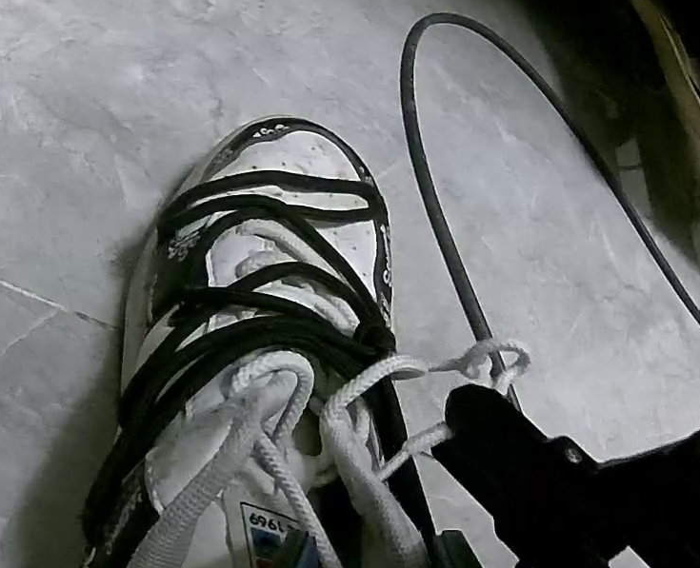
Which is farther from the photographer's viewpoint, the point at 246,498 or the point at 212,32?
the point at 212,32

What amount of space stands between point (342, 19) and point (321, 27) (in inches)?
0.92

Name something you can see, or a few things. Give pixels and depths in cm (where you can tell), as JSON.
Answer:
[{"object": "white shoe", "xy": [275, 196], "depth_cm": 24.5}, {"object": "thick black cable", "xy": [438, 215]}]

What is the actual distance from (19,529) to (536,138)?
44.8 centimetres

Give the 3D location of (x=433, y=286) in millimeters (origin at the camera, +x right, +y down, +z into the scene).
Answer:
(44, 1, 374)

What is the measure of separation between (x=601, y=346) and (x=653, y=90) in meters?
0.470

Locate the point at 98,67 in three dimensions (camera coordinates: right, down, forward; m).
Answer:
(-0.113, -0.100, 0.297)

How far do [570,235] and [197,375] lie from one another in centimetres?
38.9

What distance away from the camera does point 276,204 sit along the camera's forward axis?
9.20 inches

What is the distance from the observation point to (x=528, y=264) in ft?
1.446

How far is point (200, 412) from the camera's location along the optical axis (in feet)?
0.514

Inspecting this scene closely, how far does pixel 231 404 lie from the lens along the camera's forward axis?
15.7cm

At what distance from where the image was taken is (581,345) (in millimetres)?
442

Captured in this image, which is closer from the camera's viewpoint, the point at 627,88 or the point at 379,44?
the point at 379,44

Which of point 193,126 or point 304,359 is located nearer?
point 304,359

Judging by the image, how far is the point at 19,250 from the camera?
0.241m

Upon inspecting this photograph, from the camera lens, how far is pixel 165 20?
335 mm

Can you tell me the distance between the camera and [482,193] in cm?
44.1
